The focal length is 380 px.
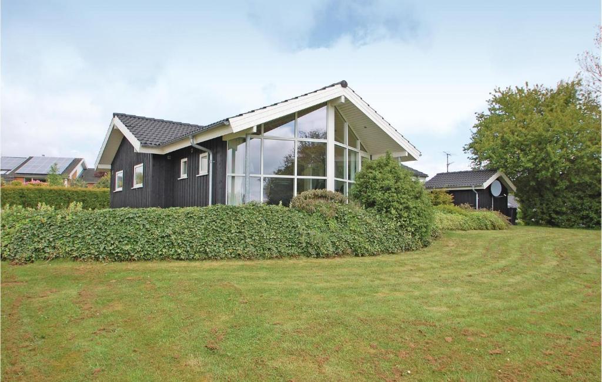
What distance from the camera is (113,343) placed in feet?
13.2

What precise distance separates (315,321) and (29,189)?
960 inches

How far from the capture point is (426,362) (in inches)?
142

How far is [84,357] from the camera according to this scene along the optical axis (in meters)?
3.70

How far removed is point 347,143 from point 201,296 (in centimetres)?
998

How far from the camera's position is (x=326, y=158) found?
512 inches

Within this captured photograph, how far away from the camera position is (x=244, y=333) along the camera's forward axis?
4.27 m

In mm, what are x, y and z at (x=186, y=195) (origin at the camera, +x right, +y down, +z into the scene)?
(-4093, 167, 13477)

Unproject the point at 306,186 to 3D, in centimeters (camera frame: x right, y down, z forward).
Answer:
(18, -14, 1253)

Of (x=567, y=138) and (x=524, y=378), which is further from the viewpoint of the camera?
(x=567, y=138)

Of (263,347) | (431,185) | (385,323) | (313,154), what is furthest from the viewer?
(431,185)

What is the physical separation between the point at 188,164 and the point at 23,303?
27.6 ft

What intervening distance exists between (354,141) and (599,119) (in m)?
15.9

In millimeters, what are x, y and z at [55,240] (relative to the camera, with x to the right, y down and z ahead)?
(-5452, 1097, 8406)

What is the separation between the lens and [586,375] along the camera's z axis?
341cm

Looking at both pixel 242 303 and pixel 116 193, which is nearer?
pixel 242 303

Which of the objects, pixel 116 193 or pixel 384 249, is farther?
pixel 116 193

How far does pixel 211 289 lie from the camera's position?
614 cm

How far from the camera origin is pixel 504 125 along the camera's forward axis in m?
24.7

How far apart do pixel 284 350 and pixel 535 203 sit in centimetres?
2342

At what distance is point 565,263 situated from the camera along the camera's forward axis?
9047mm

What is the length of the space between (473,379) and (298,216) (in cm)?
669

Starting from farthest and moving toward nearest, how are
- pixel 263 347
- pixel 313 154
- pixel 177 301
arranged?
1. pixel 313 154
2. pixel 177 301
3. pixel 263 347
